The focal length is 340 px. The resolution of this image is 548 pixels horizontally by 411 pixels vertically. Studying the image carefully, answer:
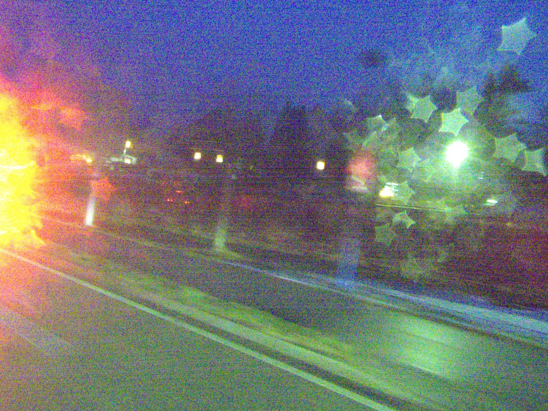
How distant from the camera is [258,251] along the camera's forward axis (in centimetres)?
1541

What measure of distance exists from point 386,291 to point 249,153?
20.2 feet

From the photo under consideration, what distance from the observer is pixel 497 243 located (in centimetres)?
1387

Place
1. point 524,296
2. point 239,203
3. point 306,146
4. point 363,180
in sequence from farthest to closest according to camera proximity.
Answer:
point 306,146 > point 239,203 > point 524,296 > point 363,180

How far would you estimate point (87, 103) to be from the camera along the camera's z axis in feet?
41.1

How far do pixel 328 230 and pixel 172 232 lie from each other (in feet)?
28.4

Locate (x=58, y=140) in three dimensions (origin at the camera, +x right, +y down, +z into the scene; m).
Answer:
(-7.33, -2.14, 11.79)

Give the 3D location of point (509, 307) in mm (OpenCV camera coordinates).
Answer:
(7273, 3022, 10148)

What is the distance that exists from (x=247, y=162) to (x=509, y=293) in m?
11.6

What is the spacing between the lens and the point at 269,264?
10733 millimetres

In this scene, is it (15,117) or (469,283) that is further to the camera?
(469,283)

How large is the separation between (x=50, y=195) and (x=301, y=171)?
24747mm

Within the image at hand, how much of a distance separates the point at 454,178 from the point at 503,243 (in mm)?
25959

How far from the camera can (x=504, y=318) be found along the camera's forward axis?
7.79m

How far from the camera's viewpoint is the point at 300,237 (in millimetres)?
16567

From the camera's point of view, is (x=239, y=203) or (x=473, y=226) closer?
(x=473, y=226)

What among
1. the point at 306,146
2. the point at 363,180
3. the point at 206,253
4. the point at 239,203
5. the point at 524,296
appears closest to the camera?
the point at 363,180

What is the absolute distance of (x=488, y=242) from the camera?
14.0m

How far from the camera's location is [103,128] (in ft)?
42.8

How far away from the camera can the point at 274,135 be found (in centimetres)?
1100

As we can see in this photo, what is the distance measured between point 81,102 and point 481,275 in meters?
16.8

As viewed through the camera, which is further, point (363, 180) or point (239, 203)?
point (239, 203)

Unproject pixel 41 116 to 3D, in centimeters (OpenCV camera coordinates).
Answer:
(-761, -281, 1141)
